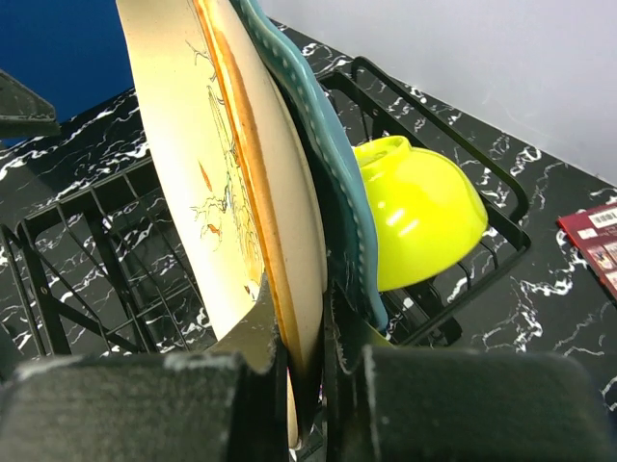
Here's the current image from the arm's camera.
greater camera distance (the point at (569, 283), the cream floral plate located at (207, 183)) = point at (569, 283)
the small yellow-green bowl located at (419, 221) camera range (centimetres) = 19.7
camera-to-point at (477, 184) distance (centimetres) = 55.8
